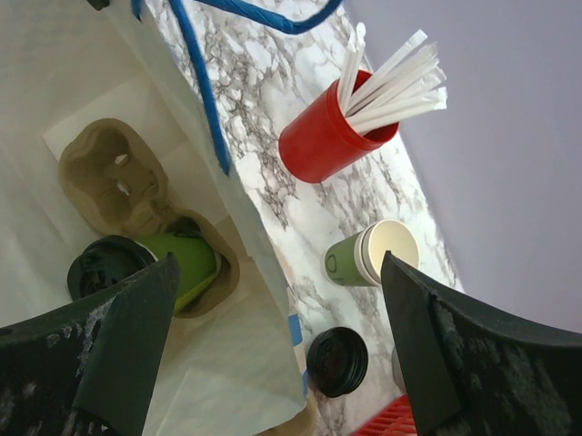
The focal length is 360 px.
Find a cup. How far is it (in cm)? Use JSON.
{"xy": [352, 261], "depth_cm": 46.3}
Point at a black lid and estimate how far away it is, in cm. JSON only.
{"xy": [338, 351], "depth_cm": 50.3}
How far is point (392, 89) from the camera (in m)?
0.471
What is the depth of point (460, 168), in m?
0.643
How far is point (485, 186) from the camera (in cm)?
61.6
